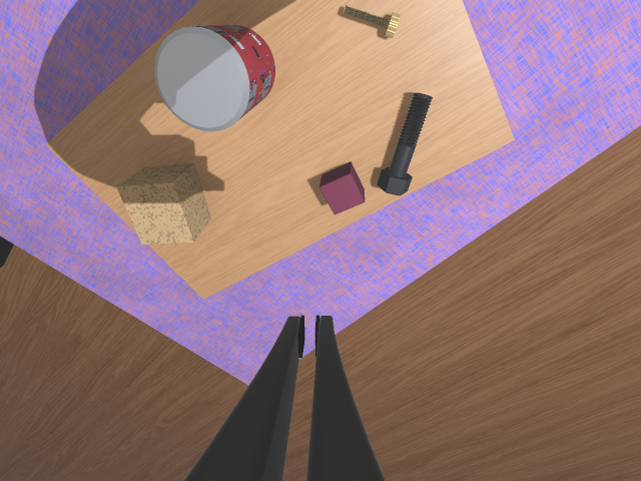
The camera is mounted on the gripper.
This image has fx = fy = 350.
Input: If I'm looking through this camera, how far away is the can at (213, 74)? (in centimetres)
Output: 26.1 centimetres.
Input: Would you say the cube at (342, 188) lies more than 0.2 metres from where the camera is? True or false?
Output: True.
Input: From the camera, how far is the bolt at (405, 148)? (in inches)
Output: 14.3 inches.
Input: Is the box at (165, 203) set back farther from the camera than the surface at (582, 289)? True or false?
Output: False.
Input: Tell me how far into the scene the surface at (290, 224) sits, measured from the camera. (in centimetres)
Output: 45.2 centimetres.
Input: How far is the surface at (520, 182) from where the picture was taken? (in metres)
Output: 0.399 metres.
